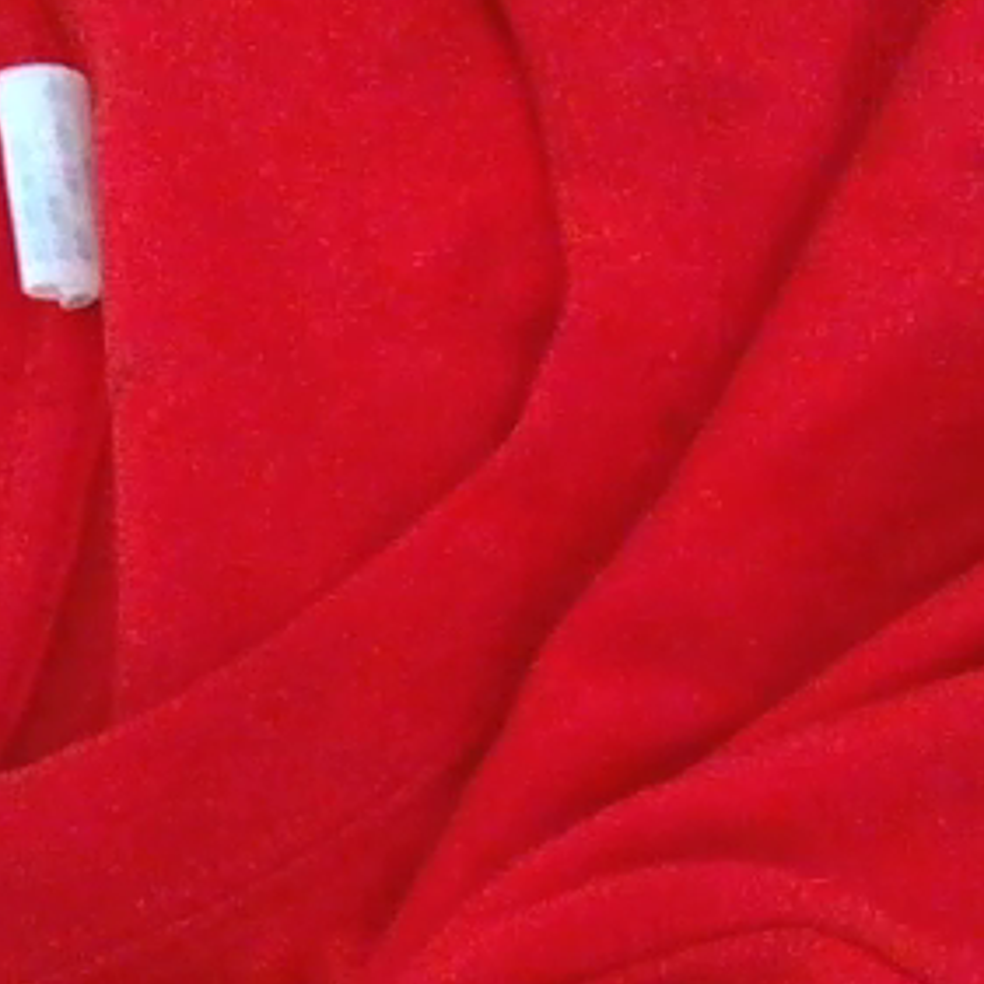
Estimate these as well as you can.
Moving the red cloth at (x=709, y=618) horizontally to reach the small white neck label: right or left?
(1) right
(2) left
2

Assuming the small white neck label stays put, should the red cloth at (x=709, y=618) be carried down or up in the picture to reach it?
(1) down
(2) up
2

